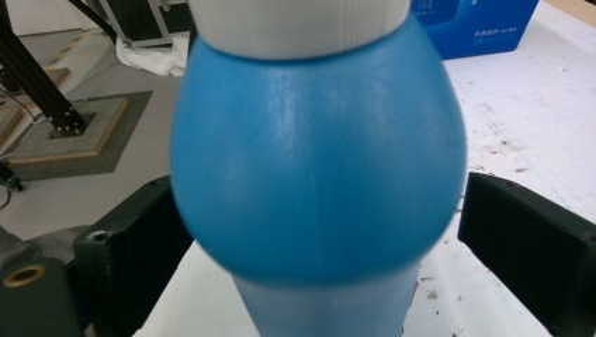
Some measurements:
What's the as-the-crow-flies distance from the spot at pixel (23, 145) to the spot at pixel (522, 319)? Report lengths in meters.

Roughly 1.818 m

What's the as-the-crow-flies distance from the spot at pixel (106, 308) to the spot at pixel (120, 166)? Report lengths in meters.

Roughly 1.366 m

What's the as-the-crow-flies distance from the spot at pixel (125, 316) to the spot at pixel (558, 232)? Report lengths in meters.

Roughly 0.096 m

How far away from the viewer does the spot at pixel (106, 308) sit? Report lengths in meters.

Roughly 0.063 m

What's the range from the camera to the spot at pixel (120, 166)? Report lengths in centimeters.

Roughly 124.5 cm

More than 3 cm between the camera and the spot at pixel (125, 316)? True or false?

True

